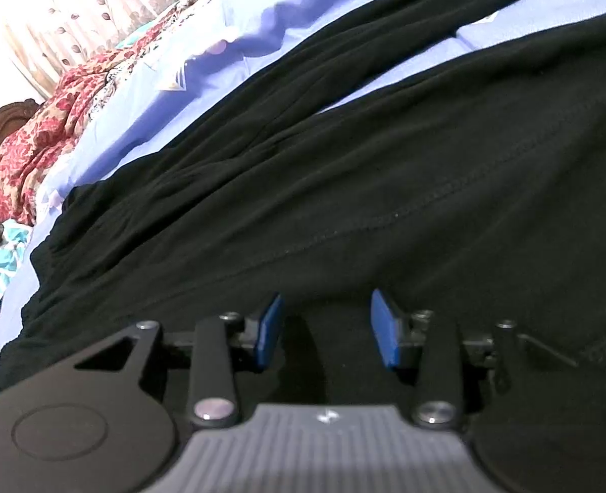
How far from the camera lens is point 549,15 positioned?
18.3cm

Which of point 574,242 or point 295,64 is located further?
point 295,64

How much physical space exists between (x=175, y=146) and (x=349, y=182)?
0.315 meters

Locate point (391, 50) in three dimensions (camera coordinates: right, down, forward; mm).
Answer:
(70, -157, 269)

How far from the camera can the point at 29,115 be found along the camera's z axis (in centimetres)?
127.0

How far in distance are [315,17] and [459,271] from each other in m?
0.509

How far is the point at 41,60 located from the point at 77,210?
4.590 feet

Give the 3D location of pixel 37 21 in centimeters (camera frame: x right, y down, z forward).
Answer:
(-119.3, -93.1, 111.6)

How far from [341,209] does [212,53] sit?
49.7 centimetres

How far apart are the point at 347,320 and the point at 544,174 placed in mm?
102

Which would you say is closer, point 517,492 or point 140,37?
point 517,492

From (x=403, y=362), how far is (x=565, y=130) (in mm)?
129

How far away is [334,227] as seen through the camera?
19.0 centimetres

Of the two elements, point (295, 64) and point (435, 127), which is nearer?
point (435, 127)

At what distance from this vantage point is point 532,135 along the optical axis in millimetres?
145

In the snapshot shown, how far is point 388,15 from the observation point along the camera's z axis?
330 mm

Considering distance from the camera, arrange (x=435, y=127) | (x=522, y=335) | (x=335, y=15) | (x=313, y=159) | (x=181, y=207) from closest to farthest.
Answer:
(x=522, y=335), (x=435, y=127), (x=313, y=159), (x=181, y=207), (x=335, y=15)

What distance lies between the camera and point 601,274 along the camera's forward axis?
0.102 m

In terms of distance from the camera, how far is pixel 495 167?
150 millimetres

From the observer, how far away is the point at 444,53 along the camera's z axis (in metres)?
0.239

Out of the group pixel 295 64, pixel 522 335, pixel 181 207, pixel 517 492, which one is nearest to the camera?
pixel 517 492

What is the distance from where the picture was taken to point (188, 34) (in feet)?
1.985

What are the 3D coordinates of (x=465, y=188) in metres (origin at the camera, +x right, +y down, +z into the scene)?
(0.072, -0.025, 0.154)
